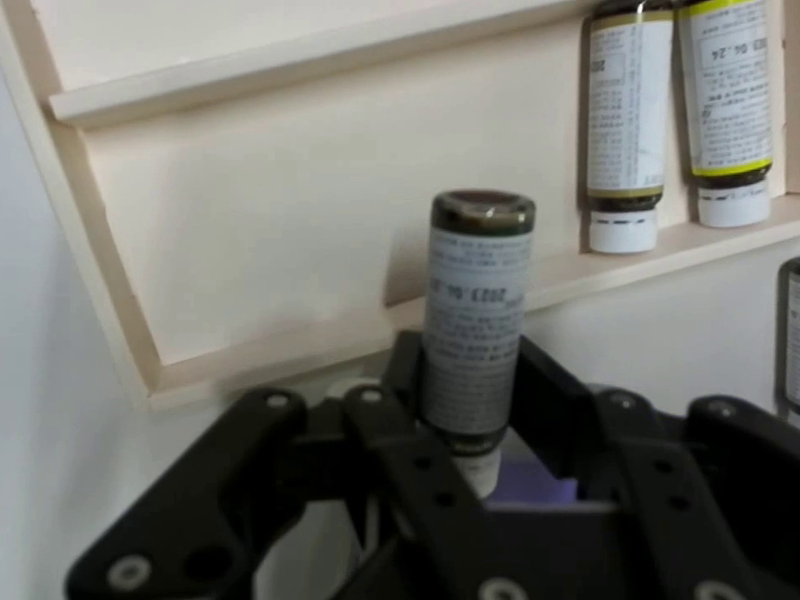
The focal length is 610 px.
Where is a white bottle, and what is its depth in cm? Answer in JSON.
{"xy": [478, 328], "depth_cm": 14.1}
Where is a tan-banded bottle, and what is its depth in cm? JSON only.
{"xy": [626, 117], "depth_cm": 19.4}
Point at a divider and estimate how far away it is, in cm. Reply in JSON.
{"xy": [317, 62], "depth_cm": 17.5}
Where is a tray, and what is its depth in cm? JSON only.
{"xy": [317, 207], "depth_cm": 20.5}
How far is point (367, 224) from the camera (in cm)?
21.0
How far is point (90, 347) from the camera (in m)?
0.21
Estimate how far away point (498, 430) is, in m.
0.15
